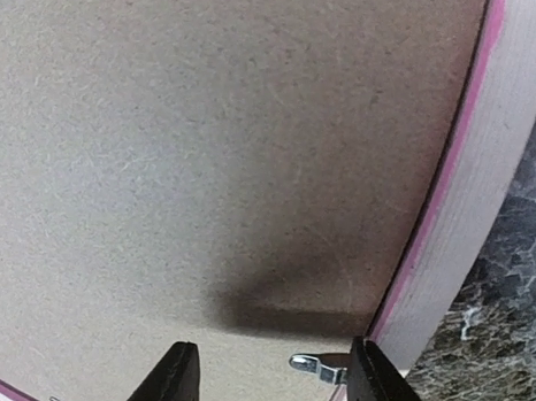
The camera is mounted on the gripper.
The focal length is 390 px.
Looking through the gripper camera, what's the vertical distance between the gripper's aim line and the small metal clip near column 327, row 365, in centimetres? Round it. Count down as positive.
1

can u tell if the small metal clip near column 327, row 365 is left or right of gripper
right

